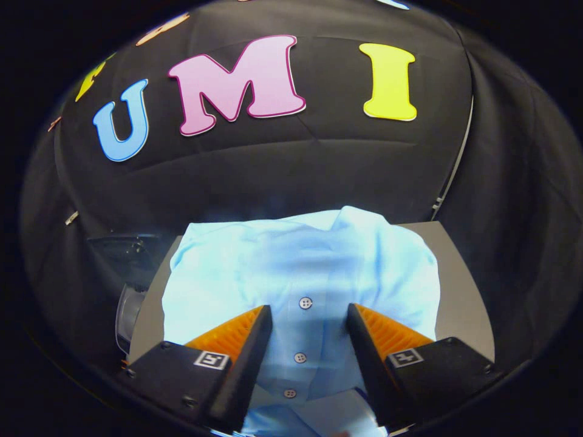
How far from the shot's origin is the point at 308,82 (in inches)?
14.99

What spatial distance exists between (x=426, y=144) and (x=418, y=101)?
16.7cm

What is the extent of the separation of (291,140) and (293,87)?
6.99 inches

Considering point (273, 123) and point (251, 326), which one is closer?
point (251, 326)

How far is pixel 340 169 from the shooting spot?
1.803ft

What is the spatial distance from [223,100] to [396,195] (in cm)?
64.3

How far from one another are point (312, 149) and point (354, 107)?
0.18 m

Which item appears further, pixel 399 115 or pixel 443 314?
pixel 399 115

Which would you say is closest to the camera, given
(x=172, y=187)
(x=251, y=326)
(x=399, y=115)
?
(x=251, y=326)

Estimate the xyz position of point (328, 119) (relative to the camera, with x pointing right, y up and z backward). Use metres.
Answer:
(0.092, 0.302, -0.452)

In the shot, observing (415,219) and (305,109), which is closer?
(305,109)

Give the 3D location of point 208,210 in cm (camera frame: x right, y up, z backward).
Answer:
(-29.8, 3.1, -65.8)

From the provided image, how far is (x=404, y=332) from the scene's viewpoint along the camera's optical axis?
86mm

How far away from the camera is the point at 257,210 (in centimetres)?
65.3

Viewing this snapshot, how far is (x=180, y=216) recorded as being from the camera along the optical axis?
2.216 feet

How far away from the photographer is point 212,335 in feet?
0.31

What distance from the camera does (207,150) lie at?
51.4 cm

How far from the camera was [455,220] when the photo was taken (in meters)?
0.54

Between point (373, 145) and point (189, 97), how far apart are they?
22.47 inches

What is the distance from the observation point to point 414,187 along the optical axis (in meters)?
0.57

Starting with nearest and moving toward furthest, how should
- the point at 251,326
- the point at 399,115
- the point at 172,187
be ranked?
1. the point at 251,326
2. the point at 399,115
3. the point at 172,187

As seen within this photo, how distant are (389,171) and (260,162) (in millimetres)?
395

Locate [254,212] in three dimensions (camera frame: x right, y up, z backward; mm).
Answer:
(-127, 22, -656)
